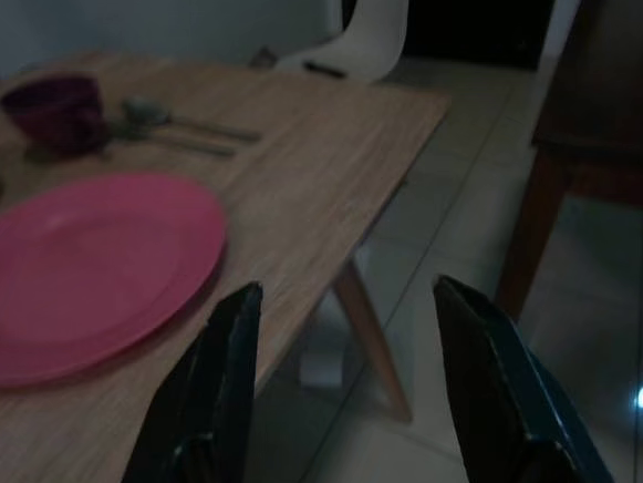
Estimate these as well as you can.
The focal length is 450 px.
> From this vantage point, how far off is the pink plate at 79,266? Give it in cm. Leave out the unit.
34
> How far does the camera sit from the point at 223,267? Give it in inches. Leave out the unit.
13
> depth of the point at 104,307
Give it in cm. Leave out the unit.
30
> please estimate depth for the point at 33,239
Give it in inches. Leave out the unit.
14
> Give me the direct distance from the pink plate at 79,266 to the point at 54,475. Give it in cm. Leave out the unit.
16
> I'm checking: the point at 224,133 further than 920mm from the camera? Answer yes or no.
no
